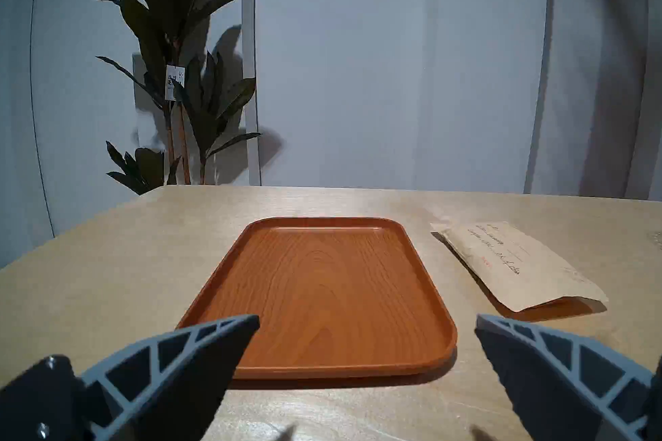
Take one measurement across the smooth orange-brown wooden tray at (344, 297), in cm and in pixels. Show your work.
Physical size ~ 17.3 cm
Edges: (196, 298), (440, 298)
Size in pixels = 440 - 196 = 244 px
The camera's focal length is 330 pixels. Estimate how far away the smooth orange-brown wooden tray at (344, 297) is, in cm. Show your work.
Depth = focal length * physical size / size in pixels = 330 * 17.3 / 244 = 23.4 cm
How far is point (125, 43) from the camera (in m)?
1.374
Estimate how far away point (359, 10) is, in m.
1.431
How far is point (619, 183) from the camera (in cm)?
185.3
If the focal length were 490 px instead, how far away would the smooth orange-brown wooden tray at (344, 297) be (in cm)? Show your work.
Depth = focal length * physical size / size in pixels = 490 * 17.3 / 244 = 34.7 cm
